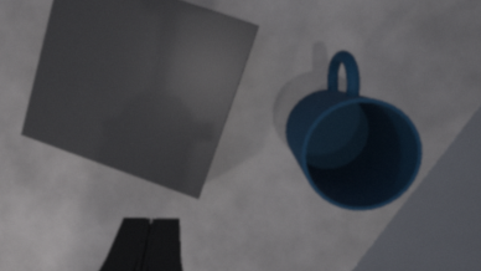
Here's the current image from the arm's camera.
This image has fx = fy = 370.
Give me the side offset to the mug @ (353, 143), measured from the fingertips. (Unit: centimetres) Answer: Right by 17.7 cm.
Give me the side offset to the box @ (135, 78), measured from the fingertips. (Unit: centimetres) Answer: Left by 4.5 cm.
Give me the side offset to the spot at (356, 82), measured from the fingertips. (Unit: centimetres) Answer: Right by 13.8 cm.
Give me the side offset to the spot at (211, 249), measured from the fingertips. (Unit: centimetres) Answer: Right by 3.0 cm.
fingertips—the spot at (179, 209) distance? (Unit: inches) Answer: Approx. 10.7 in.
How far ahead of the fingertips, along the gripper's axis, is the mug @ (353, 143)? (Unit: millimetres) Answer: Approx. 220 mm.
